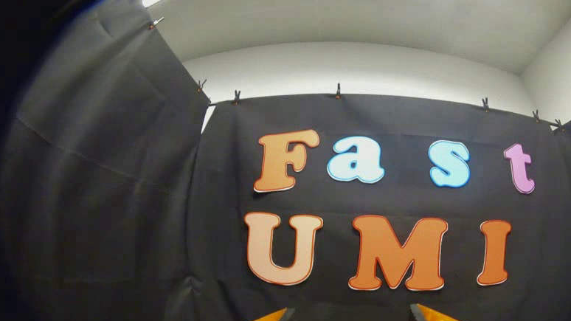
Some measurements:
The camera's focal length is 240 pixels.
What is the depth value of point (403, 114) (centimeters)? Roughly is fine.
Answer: approx. 93 centimeters
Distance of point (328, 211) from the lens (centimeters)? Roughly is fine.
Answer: approx. 84 centimeters
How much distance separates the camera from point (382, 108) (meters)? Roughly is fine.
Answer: approx. 0.97 meters
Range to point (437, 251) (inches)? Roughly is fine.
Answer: approx. 25 inches
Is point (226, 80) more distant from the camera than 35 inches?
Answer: yes
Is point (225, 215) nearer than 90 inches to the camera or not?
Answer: yes
